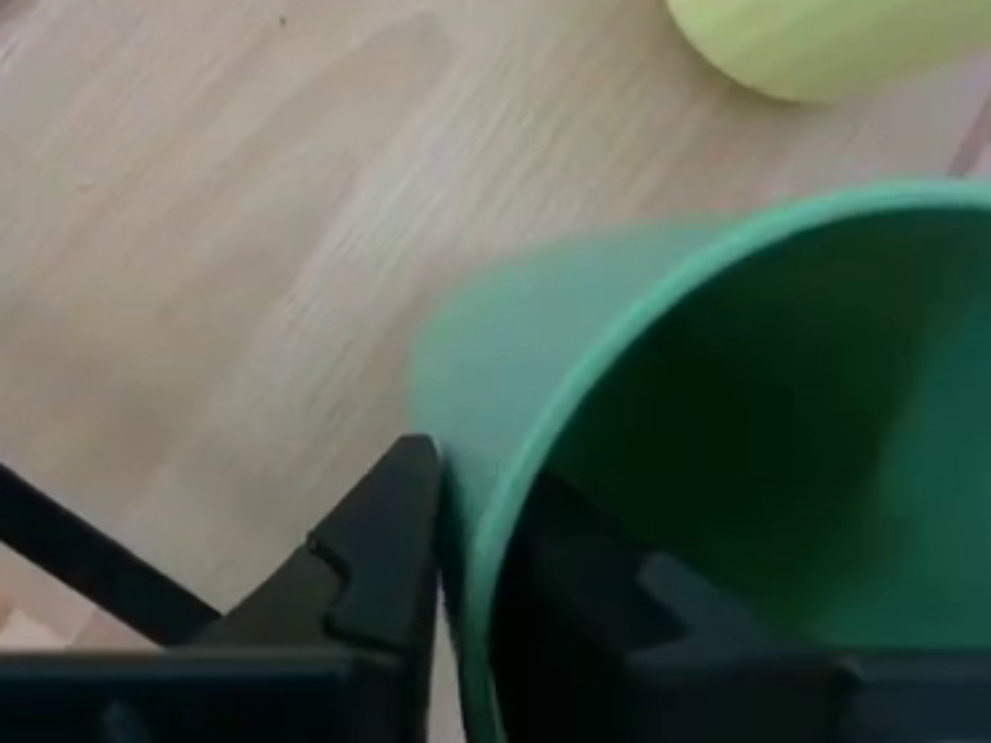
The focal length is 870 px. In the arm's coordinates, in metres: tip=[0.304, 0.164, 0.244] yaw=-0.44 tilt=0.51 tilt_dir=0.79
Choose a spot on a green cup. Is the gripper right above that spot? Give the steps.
Green cup: at (867, 384)
Where the gripper would land: (329, 453)
Gap right in the picture ≈ 0.074 m
Gap up in the picture ≈ 0.013 m
Picture right, in the arm's axes = (cos(yaw), sin(yaw)) = (cos(-0.44), sin(-0.44)) = (0.905, -0.426)
Picture up, in the arm's axes = (-sin(yaw), cos(yaw)) = (0.426, 0.905)
Move = gap right × picture right + gap up × picture up = 0.074 × (0.905, -0.426) + 0.013 × (0.426, 0.905) = (0.073, -0.020) m
New position = tip + move = (0.304, 0.164) + (0.073, -0.020) = (0.377, 0.144) m
Distance to move = √(0.073² + (-0.020)²) = 0.076 m
Lined up (within 0.02 m)? 0.076 ≥ 0.02, so no
